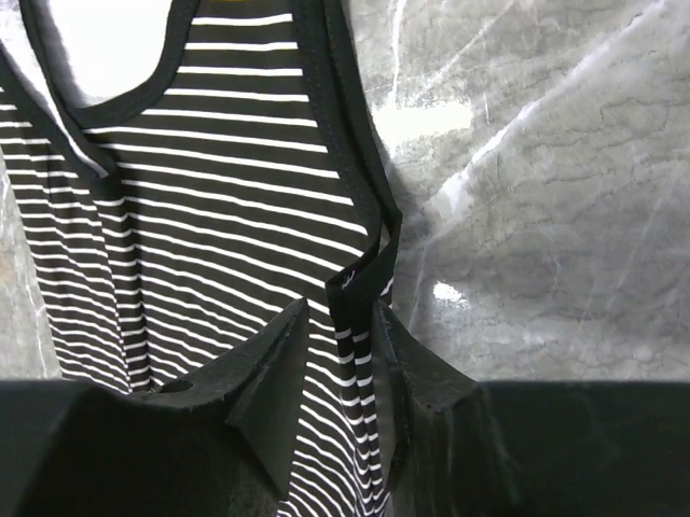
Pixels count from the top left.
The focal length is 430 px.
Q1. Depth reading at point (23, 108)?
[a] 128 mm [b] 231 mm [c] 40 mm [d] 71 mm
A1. [b] 231 mm

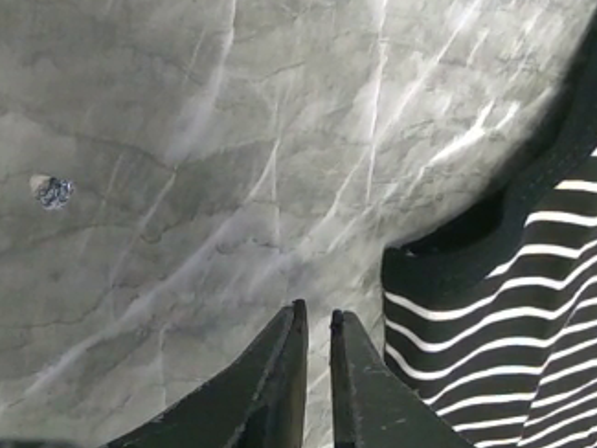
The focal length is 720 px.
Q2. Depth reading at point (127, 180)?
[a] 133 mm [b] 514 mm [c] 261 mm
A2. [a] 133 mm

